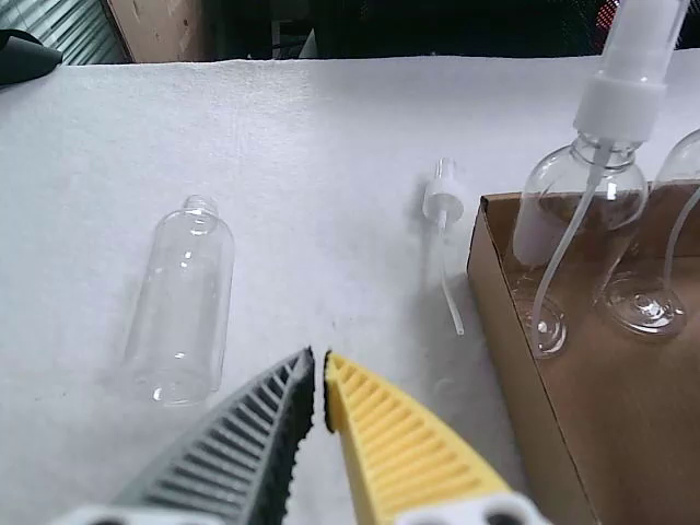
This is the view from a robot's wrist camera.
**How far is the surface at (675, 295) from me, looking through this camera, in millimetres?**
I'd estimate 248 millimetres.

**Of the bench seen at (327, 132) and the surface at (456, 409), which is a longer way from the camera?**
The bench seen at (327, 132), I'd say.

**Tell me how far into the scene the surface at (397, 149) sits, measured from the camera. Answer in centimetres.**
Somewhere near 34.3 centimetres.

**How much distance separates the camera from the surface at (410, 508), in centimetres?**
Roughly 8.2 centimetres.

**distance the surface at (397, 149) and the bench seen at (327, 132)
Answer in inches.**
2.2 inches or so.

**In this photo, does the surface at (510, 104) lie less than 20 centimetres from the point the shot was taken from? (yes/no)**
No.

